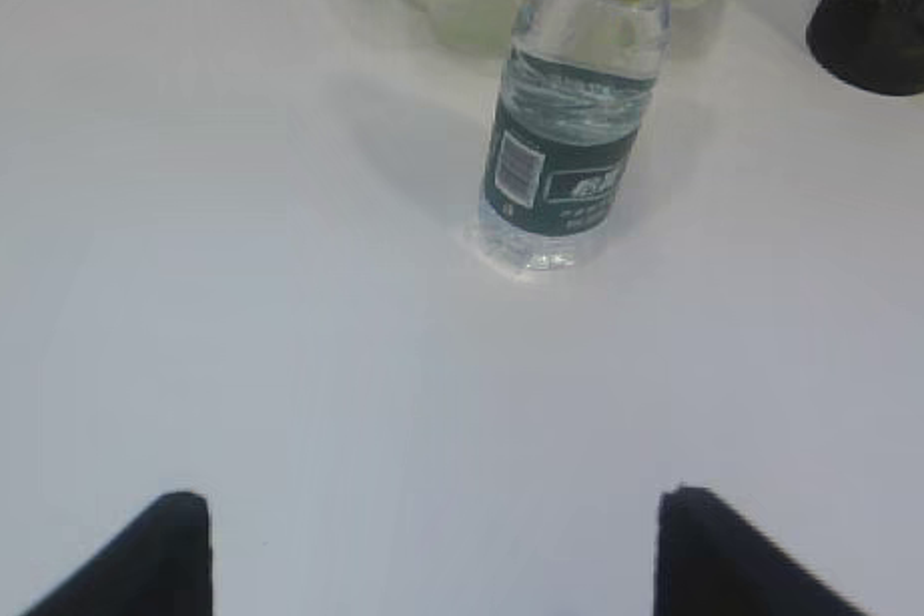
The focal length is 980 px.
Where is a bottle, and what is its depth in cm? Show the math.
Pixel: (590, 31)
Edge pixels: (512, 37), (654, 82)
Apparent size = √((654 - 512)² + (82 - 37)²) = 149 px
Actual size ≈ 5.7 cm
Depth = focal length × actual size / apparent size = 980 × 5.7 / 149 = 37.5 cm
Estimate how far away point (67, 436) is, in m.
0.38
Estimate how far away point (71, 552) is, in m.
0.35
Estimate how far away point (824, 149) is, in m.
0.52
